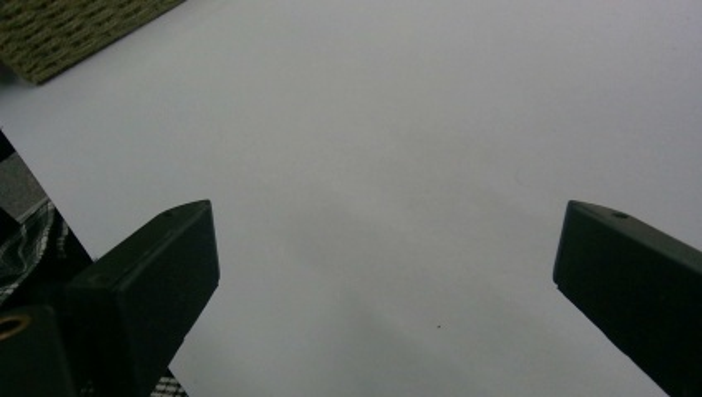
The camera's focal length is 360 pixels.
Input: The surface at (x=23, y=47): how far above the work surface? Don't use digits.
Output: Three centimetres
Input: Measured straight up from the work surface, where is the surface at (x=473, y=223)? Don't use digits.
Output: Zero centimetres
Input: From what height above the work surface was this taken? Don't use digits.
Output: Twenty centimetres
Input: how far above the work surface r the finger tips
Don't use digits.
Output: Ten centimetres
